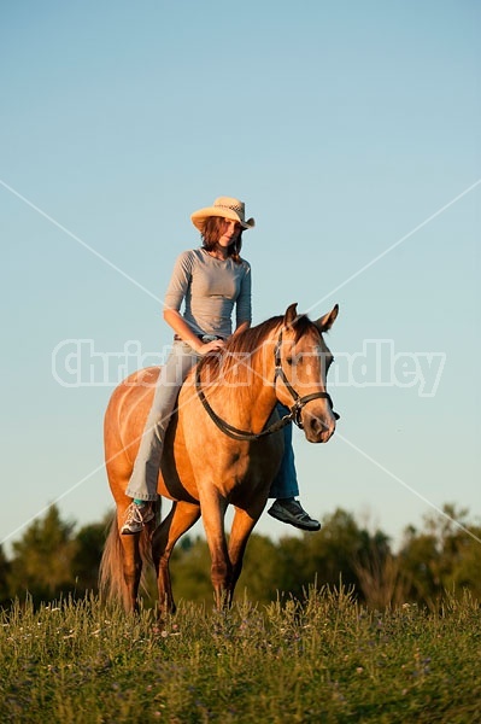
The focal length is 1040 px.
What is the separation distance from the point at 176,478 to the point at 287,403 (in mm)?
2203

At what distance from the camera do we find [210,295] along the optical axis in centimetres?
1030

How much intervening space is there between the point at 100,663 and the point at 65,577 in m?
67.1

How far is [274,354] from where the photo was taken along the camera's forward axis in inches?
357

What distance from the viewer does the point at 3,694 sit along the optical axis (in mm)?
6641

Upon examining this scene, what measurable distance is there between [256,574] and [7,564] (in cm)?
1831

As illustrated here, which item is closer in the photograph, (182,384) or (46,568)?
(182,384)

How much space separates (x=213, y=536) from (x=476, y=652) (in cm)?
313

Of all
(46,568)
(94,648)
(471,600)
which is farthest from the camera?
(46,568)

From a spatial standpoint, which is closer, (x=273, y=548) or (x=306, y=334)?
(x=306, y=334)

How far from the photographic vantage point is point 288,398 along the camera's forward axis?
8844 millimetres

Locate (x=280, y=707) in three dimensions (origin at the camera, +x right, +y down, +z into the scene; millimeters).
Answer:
(224, 1941, 5871)

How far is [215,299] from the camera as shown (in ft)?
33.9

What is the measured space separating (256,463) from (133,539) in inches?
101

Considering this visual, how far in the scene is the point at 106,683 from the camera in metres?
6.63

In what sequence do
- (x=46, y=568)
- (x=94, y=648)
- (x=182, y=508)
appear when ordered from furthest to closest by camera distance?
(x=46, y=568)
(x=182, y=508)
(x=94, y=648)

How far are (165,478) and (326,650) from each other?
408 cm

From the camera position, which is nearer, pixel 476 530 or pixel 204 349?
pixel 204 349

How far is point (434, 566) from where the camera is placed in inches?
2997

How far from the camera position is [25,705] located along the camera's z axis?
21.2ft

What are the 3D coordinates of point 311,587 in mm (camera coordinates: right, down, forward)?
(610, 1929, 8961)

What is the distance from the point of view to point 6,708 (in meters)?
6.42

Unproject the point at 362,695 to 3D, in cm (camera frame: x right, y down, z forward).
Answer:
(70, 192, 603)
